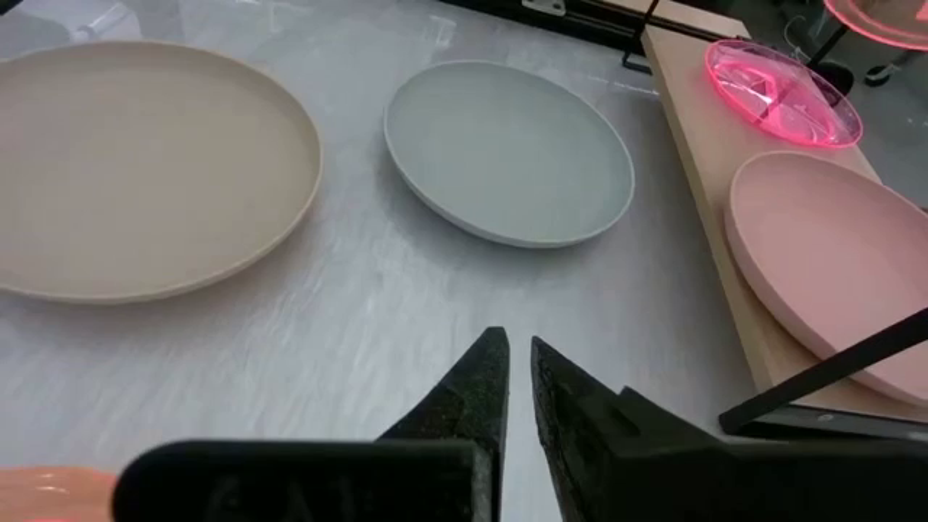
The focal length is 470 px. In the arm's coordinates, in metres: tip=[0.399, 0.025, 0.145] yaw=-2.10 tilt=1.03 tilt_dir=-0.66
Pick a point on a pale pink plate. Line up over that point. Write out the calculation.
Pale pink plate: at (827, 231)
Going straight down, the gripper lands at: (424, 486)
Error right in the picture: about 0.277 m
Error up in the picture: about 0.172 m
Picture right, in the arm's axes = (cos(yaw), sin(yaw)) = (cos(-2.10), sin(-2.10)) = (-0.505, -0.863)
Picture up, in the arm's axes = (-sin(yaw), cos(yaw)) = (0.863, -0.505)
Move = error right * picture right + error up * picture up = 0.277 * (-0.505, -0.863) + 0.172 * (0.863, -0.505) = (0.009, -0.326) m
Target = tip + move = (0.399, 0.025) + (0.009, -0.326) = (0.408, -0.301) m
Distance to move = sqrt(0.009^2 + (-0.326)^2) = 0.326 m
Already lined up (within 0.02 m)? 0.326 >= 0.02, so no
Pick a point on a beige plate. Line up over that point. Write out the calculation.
Beige plate: at (163, 150)
Going straight down, the gripper lands at: (424, 486)
Error right in the picture: about -0.175 m
Error up in the picture: about 0.180 m
Picture right, in the arm's axes = (cos(yaw), sin(yaw)) = (cos(-2.10), sin(-2.10)) = (-0.505, -0.863)
Picture up, in the arm's axes = (-sin(yaw), cos(yaw)) = (0.863, -0.505)
Move = error right * picture right + error up * picture up = -0.175 * (-0.505, -0.863) + 0.180 * (0.863, -0.505) = (0.244, 0.060) m
Target = tip + move = (0.399, 0.025) + (0.244, 0.060) = (0.643, 0.085) m
Distance to move = sqrt(0.244^2 + 0.060^2) = 0.251 m
Already lined up (within 0.02 m)? 0.251 >= 0.02, so no
